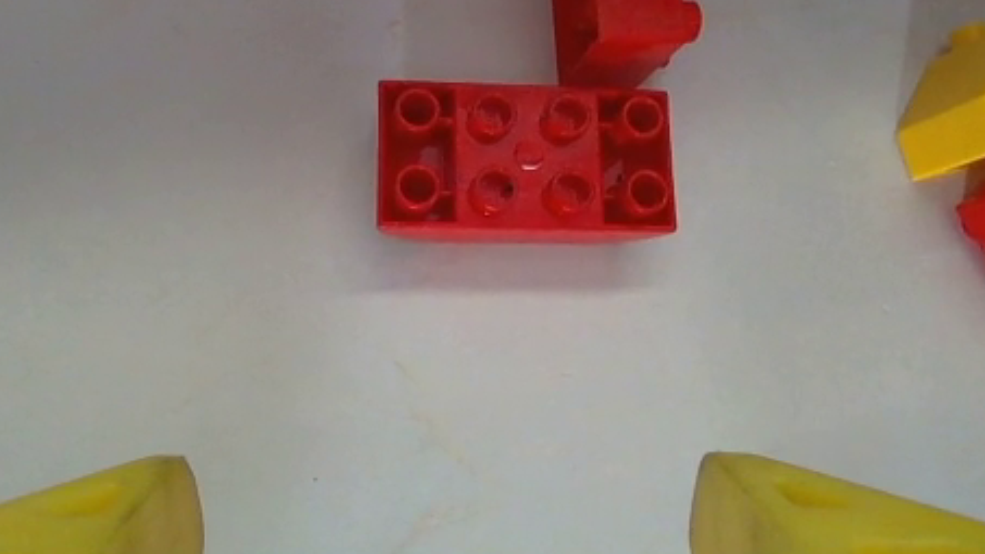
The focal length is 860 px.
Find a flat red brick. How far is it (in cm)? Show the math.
Location: (525, 155)
Endpoints: (379, 160), (670, 160)
Size in pixels = 670 - 379 = 291 px
Physical size ≈ 6.1 cm
Depth = focal length · physical size / size in pixels = 860 · 6.1 / 291 = 18.0 cm
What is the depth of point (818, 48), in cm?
21.5
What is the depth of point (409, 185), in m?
0.173
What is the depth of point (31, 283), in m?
0.179
